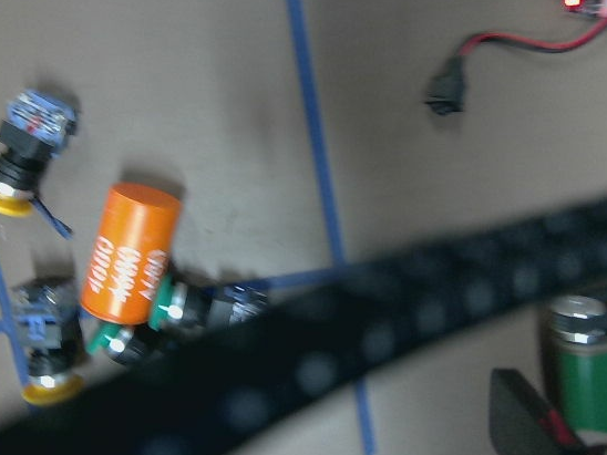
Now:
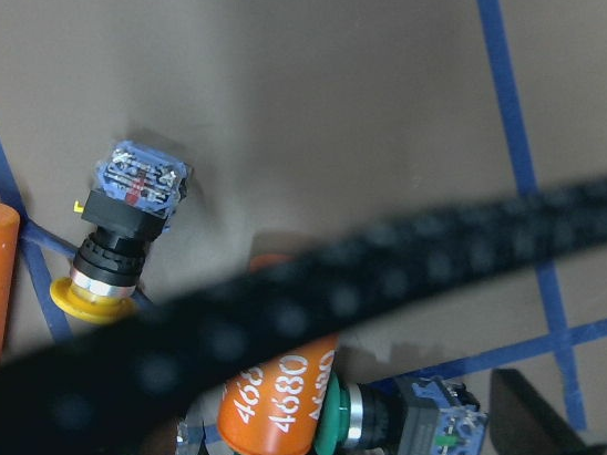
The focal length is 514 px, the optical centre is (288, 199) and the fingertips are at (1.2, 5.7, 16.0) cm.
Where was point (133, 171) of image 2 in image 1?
[32, 110]
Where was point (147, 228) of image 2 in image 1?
[41, 151]
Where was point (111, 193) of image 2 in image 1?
[16, 123]
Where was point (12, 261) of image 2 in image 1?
out of view
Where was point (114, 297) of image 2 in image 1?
[17, 197]
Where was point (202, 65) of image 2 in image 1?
[91, 44]
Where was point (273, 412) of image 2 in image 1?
[113, 286]
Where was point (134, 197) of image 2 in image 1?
[32, 128]
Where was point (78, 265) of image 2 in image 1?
out of view
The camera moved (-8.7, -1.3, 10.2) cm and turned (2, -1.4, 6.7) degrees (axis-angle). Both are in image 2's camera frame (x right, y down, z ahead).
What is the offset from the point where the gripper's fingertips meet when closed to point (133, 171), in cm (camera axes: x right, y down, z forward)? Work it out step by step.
Same point in image 1: (32, 110)
Lens distortion: small
Corrected for the turn = (32, 110) rotated by (-2, 1.4, -6.7) degrees = (41, 158)
Shift in x = 41 - 133 = -92 px
Pixels from centre = 41 - 288 = -247 px
Depth = (focal length * move right - pixels from centre * move ahead) / shift = (514 * (-8.7) - (-247) * 10.2) / (-92) = (-4471.8 - (-2519.4)) / (-92) = -1952.4 / (-92) = 21.2 cm
Right of the camera = (x - centre x) * depth / focal length = (133 - 288) * 21.2 / 514 = -6.4 cm
Down from the camera = (y - centre y) * depth / focal length = (171 - 199) * 21.2 / 514 = -1.2 cm
From the fingertips = (right, down, depth) - fingertips = (-6.4, -1.2, 21.2) - (1.2, 5.7, 16.0) = (-7.6, -6.9, 5.2) cm
Would the fingertips close on that exact spot? no
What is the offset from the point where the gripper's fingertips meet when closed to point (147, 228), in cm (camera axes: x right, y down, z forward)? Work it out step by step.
Same point in image 1: (41, 151)
Lens distortion: small
Corrected for the turn = (41, 151) rotated by (-2, 1.4, -6.7) degrees = (54, 197)
Shift in x = 54 - 147 = -93 px
Pixels from centre = 54 - 288 = -234 px
Depth = (focal length * move right - pixels from centre * move ahead) / shift = (514 * (-8.7) - (-234) * 10.2) / (-93) = (-4471.8 - (-2386.8)) / (-93) = -2085 / (-93) = 22.4 cm
Right of the camera = (x - centre x) * depth / focal length = (147 - 288) * 22.4 / 514 = -6.1 cm
Down from the camera = (y - centre y) * depth / focal length = (228 - 199) * 22.4 / 514 = 1.3 cm
From the fingertips = (right, down, depth) - fingertips = (-6.1, 1.3, 22.4) - (1.2, 5.7, 16.0) = (-7.3, -4.4, 6.4) cm
Would the fingertips close on that exact spot? no
